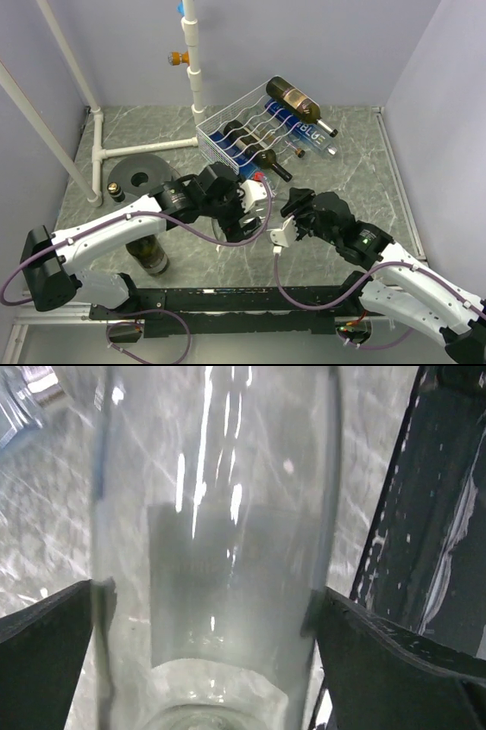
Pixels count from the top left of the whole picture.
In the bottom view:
depth at the spot at (454, 458): 32.5 cm
estimated depth of the spot at (362, 714): 10.3 cm
the spot at (16, 701) distance from the spot at (454, 458): 35.3 cm
distance the spot at (48, 614) to the spot at (0, 631): 1.5 cm
